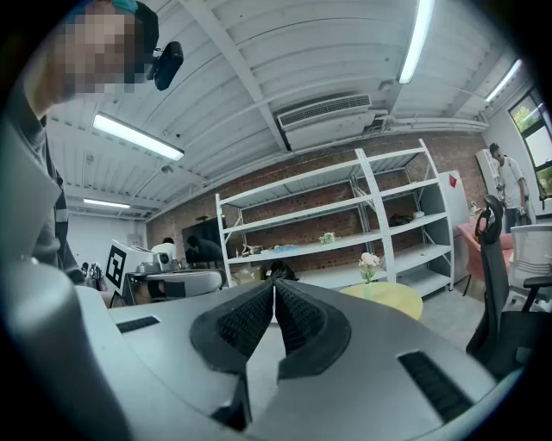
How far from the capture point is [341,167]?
132.5cm

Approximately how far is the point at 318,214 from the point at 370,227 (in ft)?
2.696

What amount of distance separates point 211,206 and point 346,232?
2.675m

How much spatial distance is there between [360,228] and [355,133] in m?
1.539

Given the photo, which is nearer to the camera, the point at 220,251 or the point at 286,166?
the point at 220,251

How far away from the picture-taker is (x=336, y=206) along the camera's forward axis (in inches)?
51.21

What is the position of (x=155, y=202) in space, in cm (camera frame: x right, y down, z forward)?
(-385.1, -50.1, 327.4)

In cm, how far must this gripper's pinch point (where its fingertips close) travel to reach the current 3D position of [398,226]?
183.9

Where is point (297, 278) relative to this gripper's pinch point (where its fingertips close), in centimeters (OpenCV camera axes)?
(29.7, 75.4, 153.4)

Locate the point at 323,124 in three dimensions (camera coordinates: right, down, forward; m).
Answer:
(0.652, -1.293, 1.503)

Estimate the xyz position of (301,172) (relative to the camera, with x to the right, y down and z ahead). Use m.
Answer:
(0.427, -0.781, 2.127)

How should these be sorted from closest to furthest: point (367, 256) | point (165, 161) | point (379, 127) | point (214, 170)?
point (367, 256), point (379, 127), point (165, 161), point (214, 170)

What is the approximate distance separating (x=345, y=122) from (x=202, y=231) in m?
2.872

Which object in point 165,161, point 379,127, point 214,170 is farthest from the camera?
point 214,170

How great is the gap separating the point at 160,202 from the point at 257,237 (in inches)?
145.82

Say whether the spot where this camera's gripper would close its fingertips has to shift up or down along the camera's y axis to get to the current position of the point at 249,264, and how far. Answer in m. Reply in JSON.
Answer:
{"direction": "down", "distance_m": 0.597}

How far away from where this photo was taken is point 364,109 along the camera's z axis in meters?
1.288

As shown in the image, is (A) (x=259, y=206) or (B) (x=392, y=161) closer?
(B) (x=392, y=161)

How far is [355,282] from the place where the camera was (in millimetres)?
1167

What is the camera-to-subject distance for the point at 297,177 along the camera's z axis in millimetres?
1469

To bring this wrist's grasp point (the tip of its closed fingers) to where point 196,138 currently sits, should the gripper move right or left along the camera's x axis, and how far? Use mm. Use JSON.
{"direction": "left", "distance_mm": 1131}

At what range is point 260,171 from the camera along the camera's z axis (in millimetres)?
2378

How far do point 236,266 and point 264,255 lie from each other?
109.7 centimetres

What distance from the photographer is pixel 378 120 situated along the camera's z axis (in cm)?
148.8

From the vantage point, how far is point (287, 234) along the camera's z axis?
2.116 metres

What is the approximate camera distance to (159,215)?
3424mm

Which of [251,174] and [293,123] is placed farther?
[251,174]
